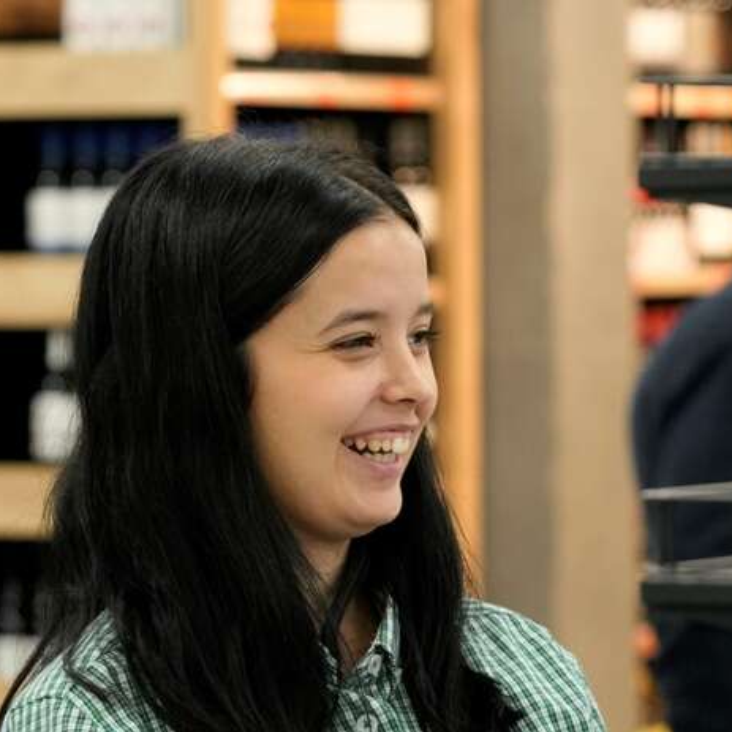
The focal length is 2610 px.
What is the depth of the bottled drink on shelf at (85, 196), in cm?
580.5
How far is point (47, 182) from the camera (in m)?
5.82
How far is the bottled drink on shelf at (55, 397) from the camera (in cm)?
589.5
